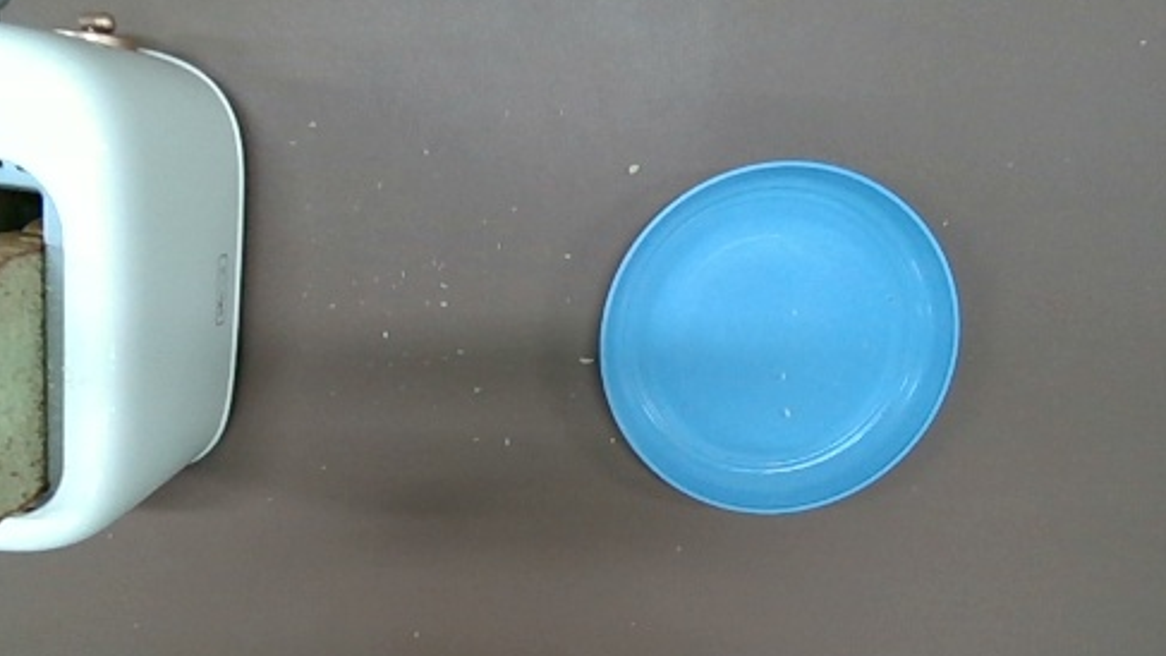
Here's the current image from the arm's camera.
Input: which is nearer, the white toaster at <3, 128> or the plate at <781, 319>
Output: The white toaster
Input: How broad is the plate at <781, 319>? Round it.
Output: 20 cm
